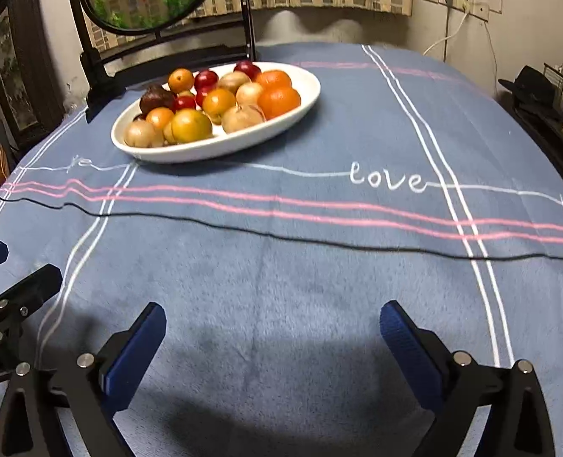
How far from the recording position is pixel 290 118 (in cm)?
21.7

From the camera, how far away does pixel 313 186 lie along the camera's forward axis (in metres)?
0.201

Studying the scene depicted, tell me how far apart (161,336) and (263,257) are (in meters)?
0.082

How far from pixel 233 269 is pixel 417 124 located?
0.241 metres

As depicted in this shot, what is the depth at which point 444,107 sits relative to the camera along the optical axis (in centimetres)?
26.3

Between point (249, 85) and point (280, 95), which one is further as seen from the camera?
point (249, 85)

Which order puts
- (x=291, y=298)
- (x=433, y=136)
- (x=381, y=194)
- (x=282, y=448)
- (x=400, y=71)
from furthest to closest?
1. (x=400, y=71)
2. (x=433, y=136)
3. (x=381, y=194)
4. (x=291, y=298)
5. (x=282, y=448)

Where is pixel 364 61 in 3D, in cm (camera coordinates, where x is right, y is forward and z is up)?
(14.7, 37.4, 29.4)

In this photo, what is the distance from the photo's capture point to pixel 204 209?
195 mm

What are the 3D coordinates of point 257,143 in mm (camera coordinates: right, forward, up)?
(-21, 223, 76)

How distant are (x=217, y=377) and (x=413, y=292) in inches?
4.70

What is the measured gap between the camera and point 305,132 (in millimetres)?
250

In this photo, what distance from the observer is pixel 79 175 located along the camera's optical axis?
9.24 inches

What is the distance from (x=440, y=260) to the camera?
0.485ft

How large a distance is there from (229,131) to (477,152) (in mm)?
253

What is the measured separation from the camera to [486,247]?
14.5 centimetres

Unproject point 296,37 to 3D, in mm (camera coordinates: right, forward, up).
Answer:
(65, 849, 774)

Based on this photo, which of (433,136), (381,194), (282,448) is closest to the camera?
(282,448)

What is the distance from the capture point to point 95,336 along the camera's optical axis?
0.129 metres

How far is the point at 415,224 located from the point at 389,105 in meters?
0.180

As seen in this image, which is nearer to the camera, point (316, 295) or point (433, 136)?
point (316, 295)

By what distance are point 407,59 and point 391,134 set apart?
1.050 ft

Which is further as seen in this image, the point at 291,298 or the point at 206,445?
the point at 291,298
